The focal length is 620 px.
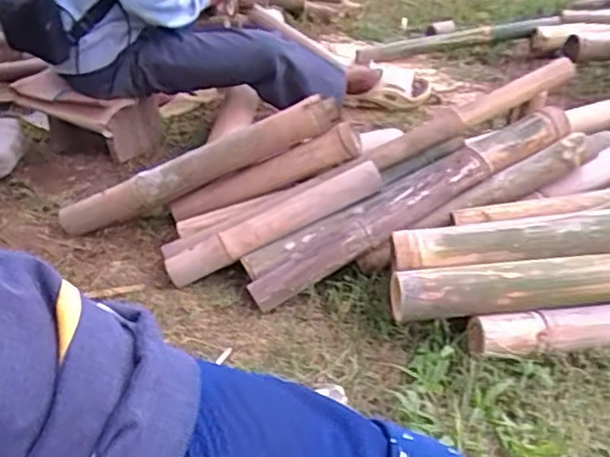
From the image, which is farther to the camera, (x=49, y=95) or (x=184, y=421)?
(x=49, y=95)

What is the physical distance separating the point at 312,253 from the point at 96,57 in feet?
2.464

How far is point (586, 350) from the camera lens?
91.5 centimetres

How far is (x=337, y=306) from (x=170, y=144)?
84.8 centimetres

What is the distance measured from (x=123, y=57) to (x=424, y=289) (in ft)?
3.054

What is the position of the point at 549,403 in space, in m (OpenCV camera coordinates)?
(0.327, 0.236, 0.861)

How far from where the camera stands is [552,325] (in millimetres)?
925

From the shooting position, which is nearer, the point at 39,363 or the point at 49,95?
the point at 39,363

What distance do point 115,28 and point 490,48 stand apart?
4.012ft

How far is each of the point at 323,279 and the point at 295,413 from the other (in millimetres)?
760

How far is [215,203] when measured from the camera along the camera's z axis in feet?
4.026

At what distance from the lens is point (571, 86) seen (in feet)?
6.086

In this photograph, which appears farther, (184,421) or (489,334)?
(489,334)

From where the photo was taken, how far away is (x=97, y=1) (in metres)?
1.342

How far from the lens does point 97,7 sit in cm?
134.1

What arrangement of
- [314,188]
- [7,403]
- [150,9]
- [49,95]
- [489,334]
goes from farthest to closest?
[49,95] > [150,9] > [314,188] > [489,334] > [7,403]

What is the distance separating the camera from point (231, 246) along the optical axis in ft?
3.571

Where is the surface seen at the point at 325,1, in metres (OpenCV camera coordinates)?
(0.080, -0.882, 2.436)

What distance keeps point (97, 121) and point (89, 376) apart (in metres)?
1.256

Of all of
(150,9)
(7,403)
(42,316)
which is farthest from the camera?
(150,9)

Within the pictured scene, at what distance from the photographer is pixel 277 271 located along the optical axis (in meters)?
1.044

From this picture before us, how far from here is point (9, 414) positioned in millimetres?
196

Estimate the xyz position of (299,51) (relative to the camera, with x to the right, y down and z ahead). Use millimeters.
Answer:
(-16, -463, 1631)
